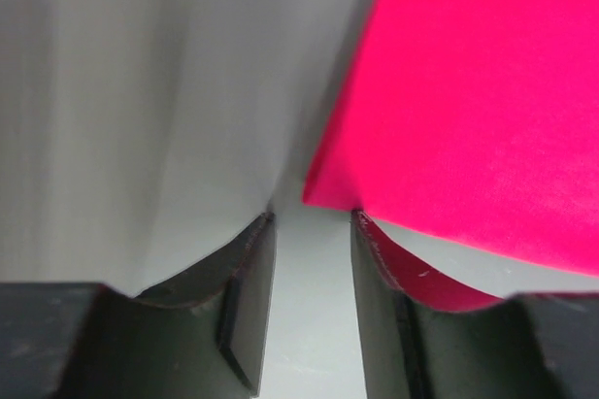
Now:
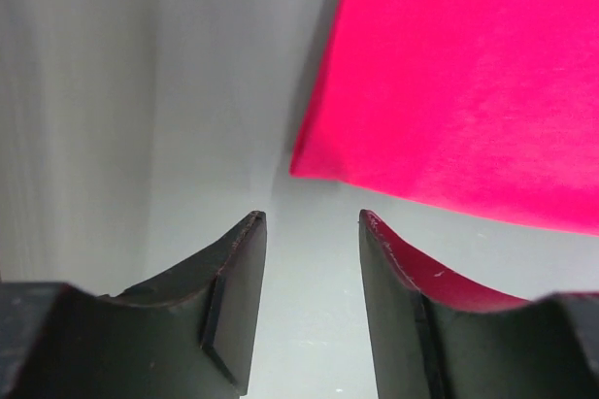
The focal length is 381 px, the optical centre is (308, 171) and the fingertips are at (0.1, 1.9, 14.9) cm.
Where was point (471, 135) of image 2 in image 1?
[498, 168]
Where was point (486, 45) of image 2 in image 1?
[523, 73]
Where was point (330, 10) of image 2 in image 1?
[360, 23]
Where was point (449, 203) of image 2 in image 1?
[471, 239]
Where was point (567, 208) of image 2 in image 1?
[594, 250]
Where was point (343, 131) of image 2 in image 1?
[362, 157]
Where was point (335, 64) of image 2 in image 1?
[360, 83]
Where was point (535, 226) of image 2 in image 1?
[559, 268]
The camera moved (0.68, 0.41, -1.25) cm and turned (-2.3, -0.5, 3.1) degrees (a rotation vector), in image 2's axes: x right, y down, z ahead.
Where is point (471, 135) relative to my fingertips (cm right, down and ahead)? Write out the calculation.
Same point in image 1: (498, 168)
Lens distortion: small
Without the rotation = (498, 168) rotated by (2.3, 0.5, -3.1) degrees = (502, 142)
Shift in x = 502 - 471 = 31 px
Pixels from centre = 502 - 308 = 194 px
Depth = (focal length * move right - pixels from centre * move ahead) / shift = (381 * 0.68 - 194 * (-1.25)) / 31 = (259.08 - (-242.5)) / 31 = 501.58 / 31 = 16.2 cm
Right of the camera = (x - centre x) * depth / focal length = (471 - 308) * 16.2 / 381 = 6.9 cm
Down from the camera = (y - centre y) * depth / focal length = (135 - 171) * 16.2 / 381 = -1.5 cm
From the fingertips = (right, down, depth) - fingertips = (6.9, -1.5, 16.2) - (0.1, 1.9, 14.9) = (6.8, -3.4, 1.3) cm
Would the fingertips close on that exact spot? no
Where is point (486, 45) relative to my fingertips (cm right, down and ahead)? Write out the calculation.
Same point in image 1: (523, 73)
Lens distortion: small
Without the rotation = (523, 73) rotated by (2.3, 0.5, -3.1) degrees = (524, 44)
Shift in x = 524 - 486 = 38 px
Pixels from centre = 524 - 308 = 216 px
Depth = (focal length * move right - pixels from centre * move ahead) / shift = (381 * 0.68 - 216 * (-1.25)) / 38 = (259.08 - (-270)) / 38 = 529.08 / 38 = 13.9 cm
Right of the camera = (x - centre x) * depth / focal length = (486 - 308) * 13.9 / 381 = 6.5 cm
Down from the camera = (y - centre y) * depth / focal length = (45 - 171) * 13.9 / 381 = -4.6 cm
From the fingertips = (right, down, depth) - fingertips = (6.5, -4.6, 13.9) - (0.1, 1.9, 14.9) = (6.4, -6.5, -1.0) cm
Would the fingertips close on that exact spot? no
